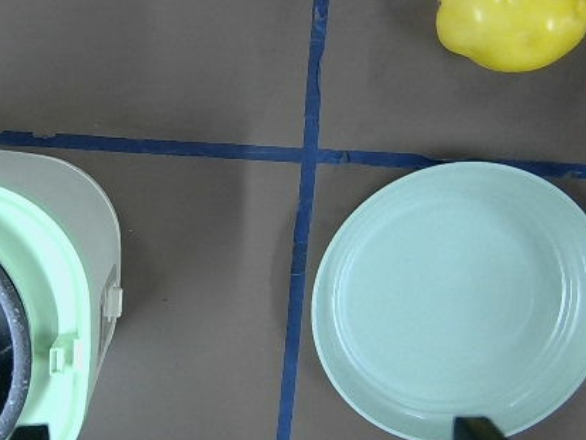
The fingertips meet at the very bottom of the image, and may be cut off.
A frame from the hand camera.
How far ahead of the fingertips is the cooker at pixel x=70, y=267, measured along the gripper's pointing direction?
Roughly 14.0 centimeters.

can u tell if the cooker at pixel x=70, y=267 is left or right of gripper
Left.

